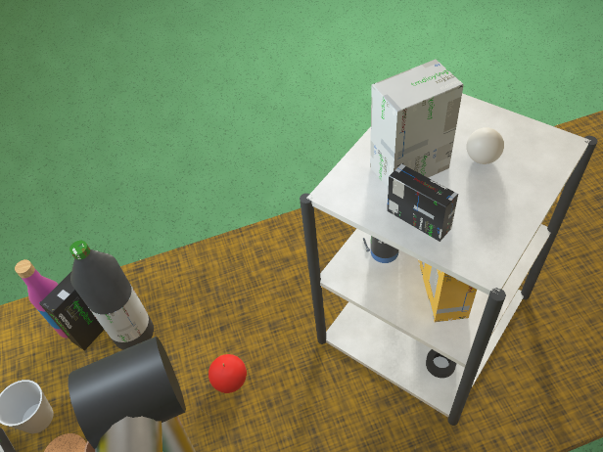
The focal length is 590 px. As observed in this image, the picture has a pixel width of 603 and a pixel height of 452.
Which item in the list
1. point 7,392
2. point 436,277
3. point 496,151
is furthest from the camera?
point 7,392

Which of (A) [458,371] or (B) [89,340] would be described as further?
(B) [89,340]

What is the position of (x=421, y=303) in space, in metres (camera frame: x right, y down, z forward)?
(0.200, 0.130, 0.985)

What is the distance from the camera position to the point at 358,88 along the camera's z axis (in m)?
2.636

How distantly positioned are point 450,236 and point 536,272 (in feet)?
1.459

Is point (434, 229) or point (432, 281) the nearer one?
point (434, 229)

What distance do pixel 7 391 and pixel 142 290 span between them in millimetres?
335

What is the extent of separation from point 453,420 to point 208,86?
206.2 cm

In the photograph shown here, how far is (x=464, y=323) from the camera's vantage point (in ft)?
3.140

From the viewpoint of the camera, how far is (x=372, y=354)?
1.172 meters

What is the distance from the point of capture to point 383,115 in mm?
768

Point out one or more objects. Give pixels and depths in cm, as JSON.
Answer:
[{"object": "box", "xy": [421, 202], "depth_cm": 76.1}, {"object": "bottle", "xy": [110, 295], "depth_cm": 107.5}, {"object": "cup", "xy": [23, 407], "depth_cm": 115.6}]

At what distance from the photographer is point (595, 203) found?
53.99 inches

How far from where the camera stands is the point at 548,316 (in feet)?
3.953

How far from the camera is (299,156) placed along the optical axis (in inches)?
94.84

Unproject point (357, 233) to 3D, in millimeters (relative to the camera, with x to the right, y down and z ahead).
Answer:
(103, 13, 1085)

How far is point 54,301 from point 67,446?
10.81 inches

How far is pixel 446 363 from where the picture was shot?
3.769 feet
